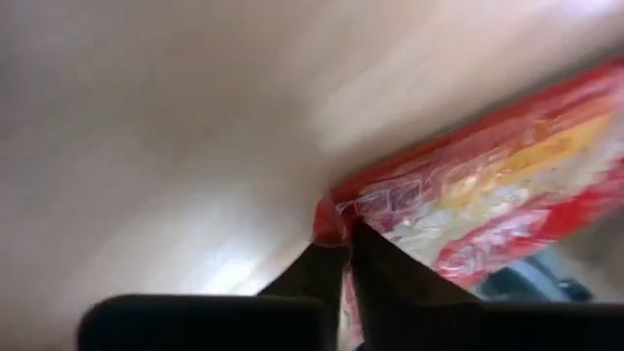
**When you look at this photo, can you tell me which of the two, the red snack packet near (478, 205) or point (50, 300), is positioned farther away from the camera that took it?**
The red snack packet near (478, 205).

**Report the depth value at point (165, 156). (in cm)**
It's 7.5 centimetres away.

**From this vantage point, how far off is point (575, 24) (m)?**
Roughly 0.107 metres.

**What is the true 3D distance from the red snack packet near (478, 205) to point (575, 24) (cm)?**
approx 7.0 centimetres

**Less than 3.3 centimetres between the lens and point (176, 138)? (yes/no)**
No.

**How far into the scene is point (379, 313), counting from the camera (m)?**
I'd estimate 0.070 metres.

